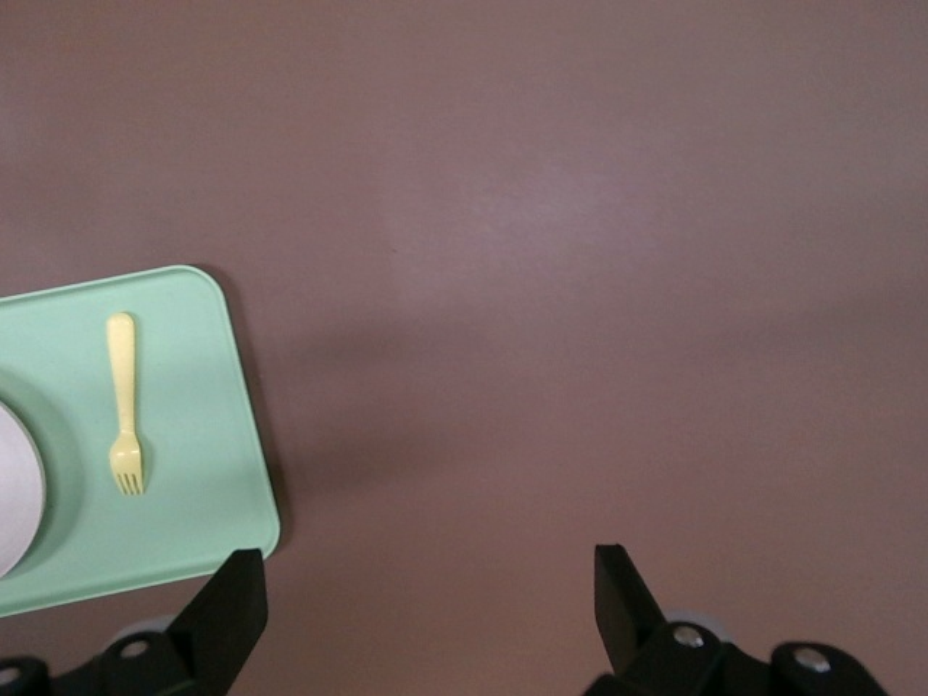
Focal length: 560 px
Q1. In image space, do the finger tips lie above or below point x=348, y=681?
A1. Above

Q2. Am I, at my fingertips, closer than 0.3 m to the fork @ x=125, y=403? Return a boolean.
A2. False

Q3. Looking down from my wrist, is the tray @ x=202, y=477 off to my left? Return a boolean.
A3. True

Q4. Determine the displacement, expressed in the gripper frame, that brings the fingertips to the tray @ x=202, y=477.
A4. 0.217 m left, then 0.088 m down, then 0.316 m forward

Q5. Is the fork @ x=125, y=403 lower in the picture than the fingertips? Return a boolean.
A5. False

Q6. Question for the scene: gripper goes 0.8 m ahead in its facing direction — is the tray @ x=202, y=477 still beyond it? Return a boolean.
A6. False

